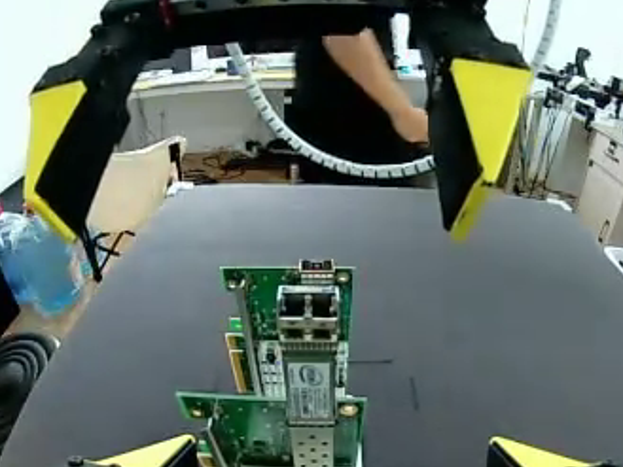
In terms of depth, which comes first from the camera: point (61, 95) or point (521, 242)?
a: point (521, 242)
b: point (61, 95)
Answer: b
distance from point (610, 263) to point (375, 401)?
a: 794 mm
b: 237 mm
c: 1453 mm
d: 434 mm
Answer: d
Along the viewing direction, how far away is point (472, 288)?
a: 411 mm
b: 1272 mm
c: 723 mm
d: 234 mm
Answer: a
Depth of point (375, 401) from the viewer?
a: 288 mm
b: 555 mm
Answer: a
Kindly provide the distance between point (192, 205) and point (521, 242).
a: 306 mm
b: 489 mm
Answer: b
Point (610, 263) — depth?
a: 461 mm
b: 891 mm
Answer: a
